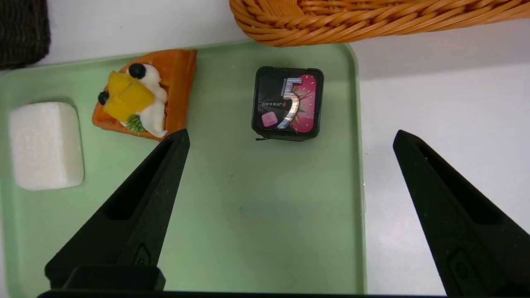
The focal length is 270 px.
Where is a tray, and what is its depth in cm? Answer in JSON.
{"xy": [248, 207], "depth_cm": 25.7}
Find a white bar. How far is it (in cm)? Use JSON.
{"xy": [43, 145], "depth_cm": 26.4}
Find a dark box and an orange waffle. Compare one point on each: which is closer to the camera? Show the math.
Dark box: pixel (287, 104), depth ~ 16.3 cm
Orange waffle: pixel (140, 97), depth ~ 21.3 cm
Compare the depths: 16.3 < 21.3
Closer: dark box
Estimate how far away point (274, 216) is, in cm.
25.3
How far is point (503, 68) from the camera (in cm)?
22.4
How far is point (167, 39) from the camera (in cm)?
27.6
